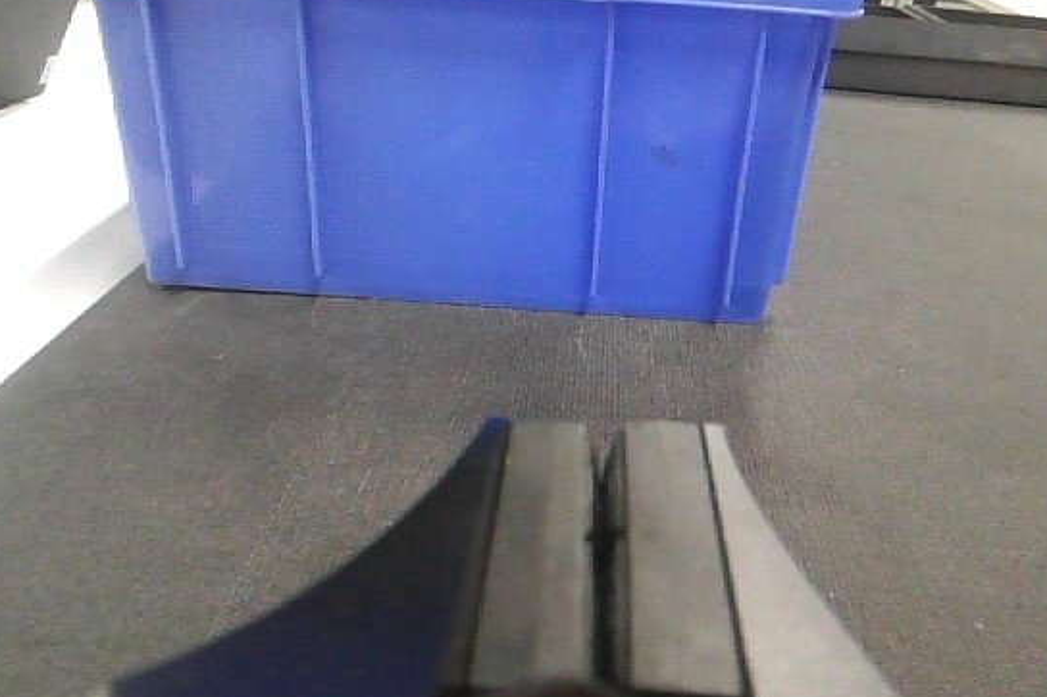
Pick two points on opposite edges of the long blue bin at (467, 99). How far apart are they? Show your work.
True size ~ 32.1 cm
Edges: (112, 76), (815, 122)
Apparent size = sqrt((815 - 112)**2 + (122 - 76)**2) = 705 px
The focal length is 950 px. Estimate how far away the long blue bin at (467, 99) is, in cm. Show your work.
Depth = focal length * true size / apparent size = 950 * 32.1 / 705 = 43.3 cm
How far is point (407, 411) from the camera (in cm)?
39.2
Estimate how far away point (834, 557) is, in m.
0.33
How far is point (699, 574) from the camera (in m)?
0.09
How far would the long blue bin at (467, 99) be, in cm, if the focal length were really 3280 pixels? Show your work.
Depth = focal length * true size / apparent size = 3280 * 32.1 / 705 = 149.3 cm
